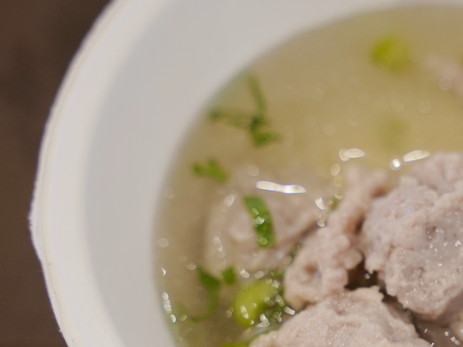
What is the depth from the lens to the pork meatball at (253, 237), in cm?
41.1
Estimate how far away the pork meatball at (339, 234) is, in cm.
39.8
